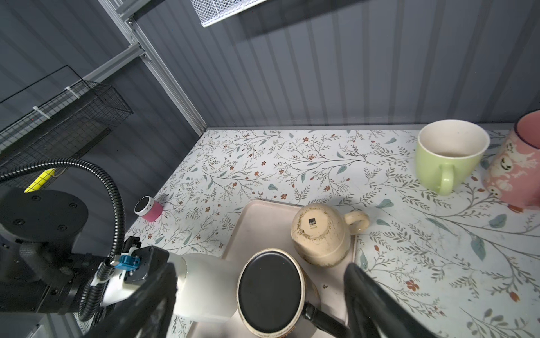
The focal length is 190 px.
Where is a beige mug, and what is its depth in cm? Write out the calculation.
Pixel: (321, 230)
Edge pixels: (291, 228), (350, 240)
Size in pixels = √((350 − 291)² + (240 − 228)²) = 60 px
Actual size ≈ 9.6 cm
Distance from the camera = focal length × actual size ÷ size in pixels = 190 × 9.6 ÷ 60 = 30.4 cm
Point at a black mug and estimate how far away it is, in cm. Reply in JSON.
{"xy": [278, 298], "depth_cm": 24.6}
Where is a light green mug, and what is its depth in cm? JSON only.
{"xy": [452, 141], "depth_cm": 33.0}
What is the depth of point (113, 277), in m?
0.199
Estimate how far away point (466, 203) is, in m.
0.325
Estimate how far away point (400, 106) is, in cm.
45.7
